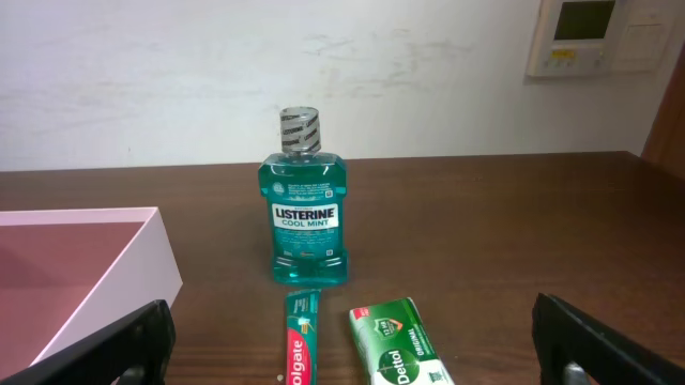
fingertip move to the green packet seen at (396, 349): right: 42 mm / down: 142 mm / forward: 114 mm
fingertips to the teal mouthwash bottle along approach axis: 206 mm
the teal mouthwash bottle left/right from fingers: left: 32 mm
